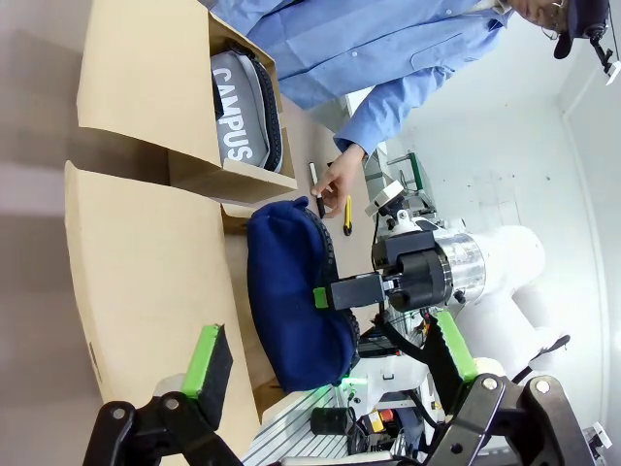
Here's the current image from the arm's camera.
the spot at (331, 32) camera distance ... 0.687 m
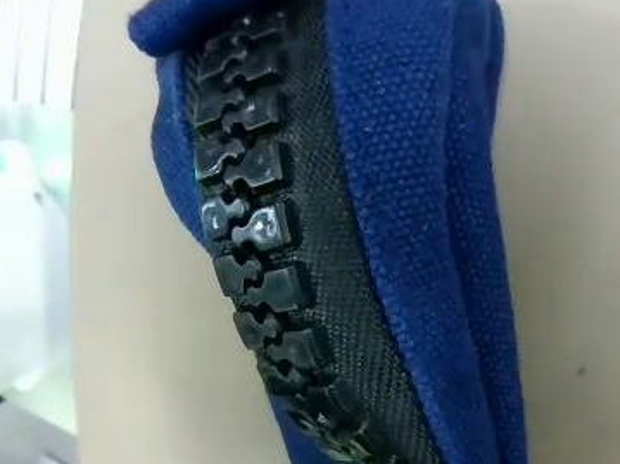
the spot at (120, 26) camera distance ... 0.191 m
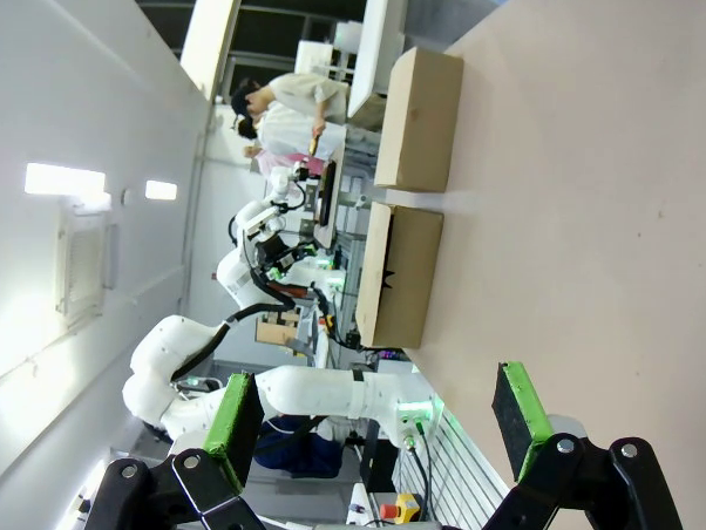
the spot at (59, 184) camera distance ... 2.278 m
